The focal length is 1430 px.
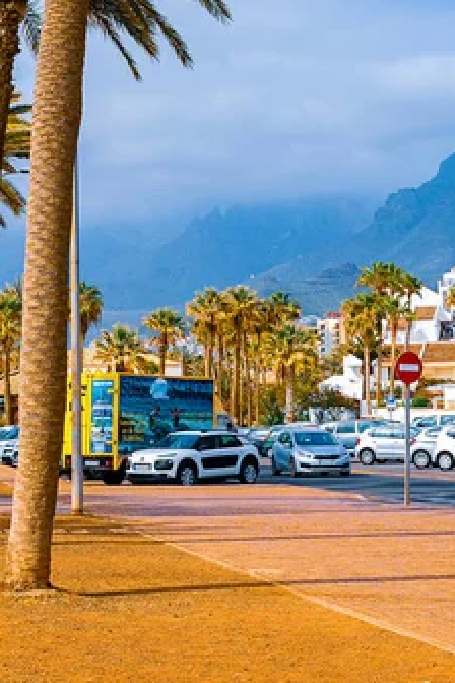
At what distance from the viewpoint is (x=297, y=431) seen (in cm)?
4691

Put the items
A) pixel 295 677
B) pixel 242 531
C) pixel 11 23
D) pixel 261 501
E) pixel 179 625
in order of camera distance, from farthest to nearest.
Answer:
pixel 261 501 > pixel 242 531 > pixel 11 23 > pixel 179 625 > pixel 295 677

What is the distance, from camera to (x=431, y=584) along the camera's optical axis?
1441cm

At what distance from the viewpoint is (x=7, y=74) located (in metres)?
17.2

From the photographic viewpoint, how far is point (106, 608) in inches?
472

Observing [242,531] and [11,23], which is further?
[242,531]

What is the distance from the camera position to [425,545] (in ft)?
62.4

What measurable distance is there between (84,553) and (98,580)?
2.97 m

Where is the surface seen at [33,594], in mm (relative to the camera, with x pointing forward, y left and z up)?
(12515, 1707, -2225)

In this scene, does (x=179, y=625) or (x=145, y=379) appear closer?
(x=179, y=625)

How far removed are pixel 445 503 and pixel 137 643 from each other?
67.2 ft

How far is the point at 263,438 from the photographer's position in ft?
212

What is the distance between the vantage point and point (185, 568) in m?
15.7

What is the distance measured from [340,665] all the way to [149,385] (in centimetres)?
3639

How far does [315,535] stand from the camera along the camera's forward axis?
2087 centimetres

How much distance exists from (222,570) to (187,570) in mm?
379

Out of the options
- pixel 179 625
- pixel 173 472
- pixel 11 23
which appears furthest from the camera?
pixel 173 472

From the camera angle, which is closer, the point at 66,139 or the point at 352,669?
the point at 352,669

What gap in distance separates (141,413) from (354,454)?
676 inches

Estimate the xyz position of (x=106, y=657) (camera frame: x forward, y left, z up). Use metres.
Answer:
(9.55, 0.81, -2.12)

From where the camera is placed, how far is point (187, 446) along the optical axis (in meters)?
40.7

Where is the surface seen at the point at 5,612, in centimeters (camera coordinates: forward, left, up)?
(1166, 182, -222)

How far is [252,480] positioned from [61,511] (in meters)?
15.2
